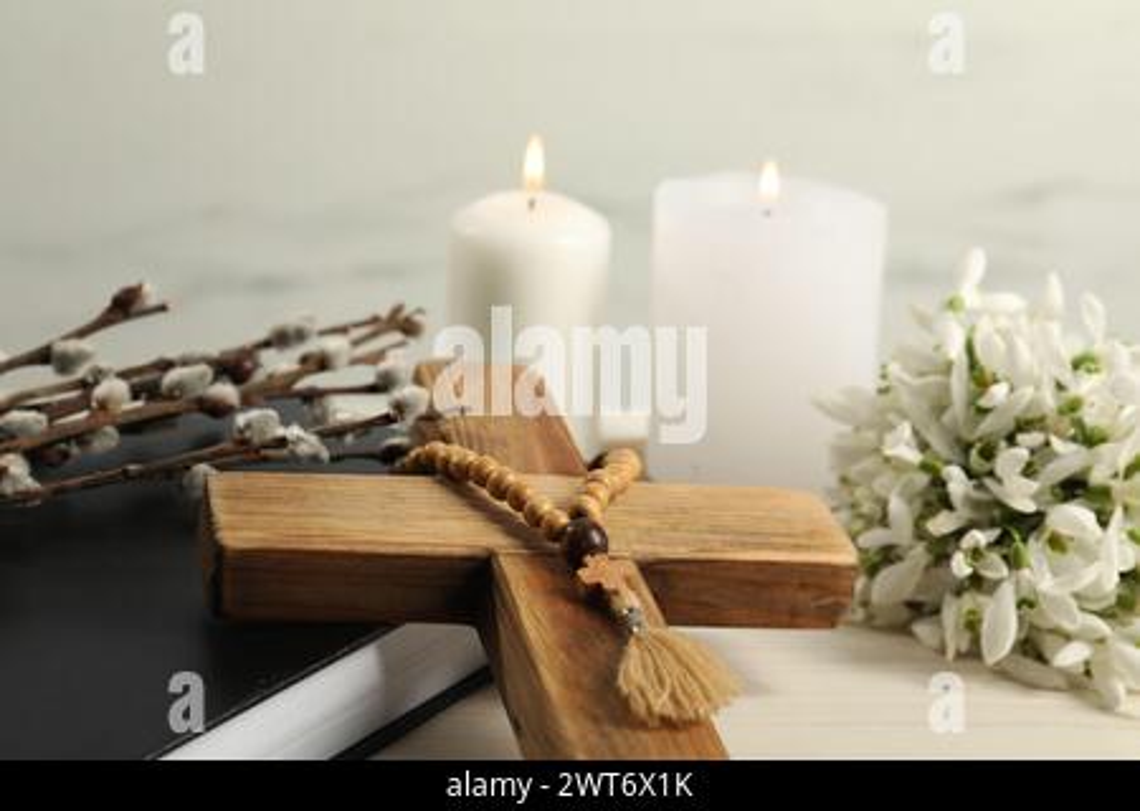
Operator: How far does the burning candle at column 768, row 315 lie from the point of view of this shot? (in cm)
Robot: 90.2
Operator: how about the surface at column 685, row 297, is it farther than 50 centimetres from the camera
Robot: Yes.
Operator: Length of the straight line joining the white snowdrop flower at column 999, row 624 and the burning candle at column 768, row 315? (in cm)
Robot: 17.1
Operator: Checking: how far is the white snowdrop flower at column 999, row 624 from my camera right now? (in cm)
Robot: 76.4
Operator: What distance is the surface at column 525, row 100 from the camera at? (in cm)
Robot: 120.6
